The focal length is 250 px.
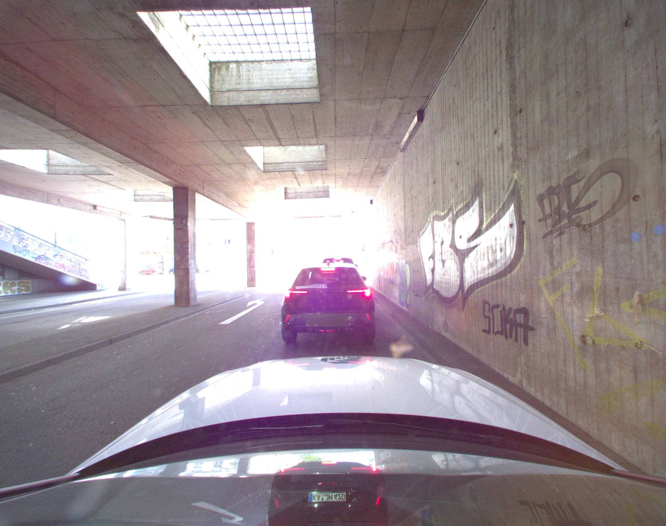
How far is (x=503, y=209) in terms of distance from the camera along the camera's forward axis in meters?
3.03

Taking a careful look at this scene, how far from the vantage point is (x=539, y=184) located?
2.50m

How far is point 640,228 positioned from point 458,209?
8.22 ft

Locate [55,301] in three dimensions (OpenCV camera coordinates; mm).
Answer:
(-13000, 1802, 11482)

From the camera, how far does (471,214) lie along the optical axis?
3.76m

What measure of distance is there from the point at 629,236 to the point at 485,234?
1.69 meters

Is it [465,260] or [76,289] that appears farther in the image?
[76,289]

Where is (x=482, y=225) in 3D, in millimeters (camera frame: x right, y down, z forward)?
(2018, -500, 3482)

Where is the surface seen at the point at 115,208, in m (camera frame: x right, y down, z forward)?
(-12.63, -3.00, 14.19)

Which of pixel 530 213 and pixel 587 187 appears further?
pixel 530 213

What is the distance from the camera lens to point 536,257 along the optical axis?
2.55m

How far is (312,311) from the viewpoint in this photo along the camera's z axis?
14.2ft

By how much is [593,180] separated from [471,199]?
1.76 meters

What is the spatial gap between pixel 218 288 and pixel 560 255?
17.4 meters

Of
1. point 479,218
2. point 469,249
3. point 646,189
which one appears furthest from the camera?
point 469,249

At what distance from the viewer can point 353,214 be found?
16.6 metres

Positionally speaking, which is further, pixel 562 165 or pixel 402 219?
pixel 402 219

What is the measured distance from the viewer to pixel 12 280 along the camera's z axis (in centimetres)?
1294

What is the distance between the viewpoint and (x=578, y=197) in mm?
2098

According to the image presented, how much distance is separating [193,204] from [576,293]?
10.1m

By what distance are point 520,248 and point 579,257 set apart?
2.22 ft

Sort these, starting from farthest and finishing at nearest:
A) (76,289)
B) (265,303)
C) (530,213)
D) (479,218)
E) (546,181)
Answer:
(76,289) → (265,303) → (479,218) → (530,213) → (546,181)

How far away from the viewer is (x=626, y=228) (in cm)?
177
